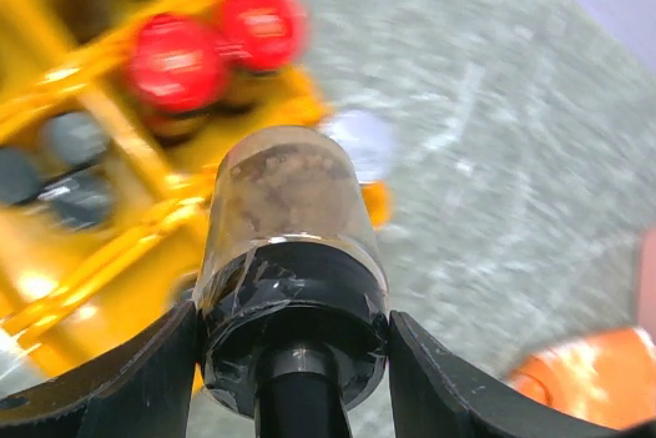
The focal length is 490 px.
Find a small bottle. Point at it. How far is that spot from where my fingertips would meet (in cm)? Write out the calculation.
Where the fingertips would meet: pixel (298, 319), depth ≈ 14.9 cm
Small bottle: pixel (262, 20), depth ≈ 34.6 cm
Forward = object depth - fingertip depth = 34.6 - 14.9 = 19.7 cm
Right of the fingertips ≈ -3.3 cm
Down from the fingertips ≈ -18.9 cm
Straight-line distance = √(forward² + right² + down²) = √(19.7² + (-3.3)² + (-18.9)²) = 27.5 cm
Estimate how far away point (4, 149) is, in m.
0.32
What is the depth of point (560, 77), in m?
0.62
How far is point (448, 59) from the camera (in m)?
0.56
